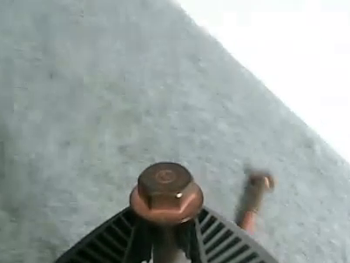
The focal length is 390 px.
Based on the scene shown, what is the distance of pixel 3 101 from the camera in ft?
0.751

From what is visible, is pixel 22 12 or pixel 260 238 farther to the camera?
pixel 260 238

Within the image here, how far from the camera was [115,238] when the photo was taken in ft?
0.352

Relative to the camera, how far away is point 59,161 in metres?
0.230

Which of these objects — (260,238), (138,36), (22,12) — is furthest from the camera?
(138,36)

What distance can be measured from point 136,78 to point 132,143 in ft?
0.214

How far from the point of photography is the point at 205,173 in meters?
0.307

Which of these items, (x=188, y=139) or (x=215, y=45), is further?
(x=215, y=45)

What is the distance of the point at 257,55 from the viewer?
0.416 meters

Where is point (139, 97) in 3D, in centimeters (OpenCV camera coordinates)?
(-2.7, -2.7, 30.8)

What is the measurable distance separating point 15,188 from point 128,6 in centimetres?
22.1

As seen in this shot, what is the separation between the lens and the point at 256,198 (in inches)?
12.43

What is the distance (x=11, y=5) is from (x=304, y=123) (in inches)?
12.66

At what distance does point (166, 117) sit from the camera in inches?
12.40

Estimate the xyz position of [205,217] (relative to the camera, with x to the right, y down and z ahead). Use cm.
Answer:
(0.9, 2.5, 11.3)

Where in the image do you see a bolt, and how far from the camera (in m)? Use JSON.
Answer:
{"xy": [166, 190], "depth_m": 0.109}

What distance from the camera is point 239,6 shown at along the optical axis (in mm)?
391

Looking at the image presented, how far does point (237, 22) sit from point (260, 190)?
17.7cm
